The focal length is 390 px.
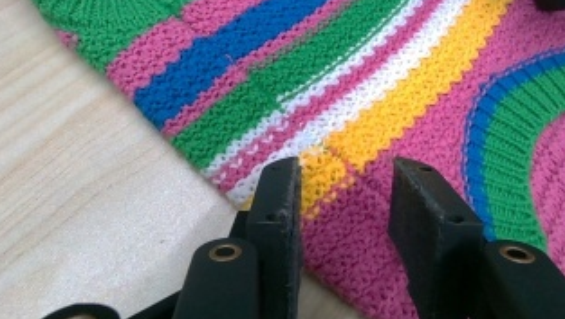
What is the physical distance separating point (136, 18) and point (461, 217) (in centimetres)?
12.0

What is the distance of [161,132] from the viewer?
128 millimetres

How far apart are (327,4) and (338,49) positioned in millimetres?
20

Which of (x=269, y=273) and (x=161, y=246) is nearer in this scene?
(x=269, y=273)

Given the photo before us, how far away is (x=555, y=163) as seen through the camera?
12.3 cm

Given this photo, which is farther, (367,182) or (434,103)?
(434,103)

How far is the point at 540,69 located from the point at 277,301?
0.127m

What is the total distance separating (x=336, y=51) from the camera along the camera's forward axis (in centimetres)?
13.6

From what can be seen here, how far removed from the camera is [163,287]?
109 millimetres

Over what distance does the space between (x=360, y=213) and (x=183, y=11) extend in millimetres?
93

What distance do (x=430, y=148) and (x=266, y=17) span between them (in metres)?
0.072

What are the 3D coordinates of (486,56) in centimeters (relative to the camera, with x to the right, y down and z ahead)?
(7.4, -3.7, 13.6)

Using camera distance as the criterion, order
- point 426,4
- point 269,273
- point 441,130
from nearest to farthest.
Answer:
point 269,273 < point 441,130 < point 426,4

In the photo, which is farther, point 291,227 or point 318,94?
point 318,94

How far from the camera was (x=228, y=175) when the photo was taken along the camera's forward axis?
0.384ft

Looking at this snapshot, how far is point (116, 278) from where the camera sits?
0.110 m

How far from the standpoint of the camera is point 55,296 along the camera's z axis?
10.8 cm

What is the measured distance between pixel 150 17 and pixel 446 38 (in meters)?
0.104

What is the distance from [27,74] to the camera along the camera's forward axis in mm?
135

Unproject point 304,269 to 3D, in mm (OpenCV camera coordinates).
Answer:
(6, 30, 107)

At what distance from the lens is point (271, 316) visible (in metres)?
0.075

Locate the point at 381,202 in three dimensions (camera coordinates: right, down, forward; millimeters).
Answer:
(25, 11, 97)

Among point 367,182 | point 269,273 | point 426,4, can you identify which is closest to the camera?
point 269,273
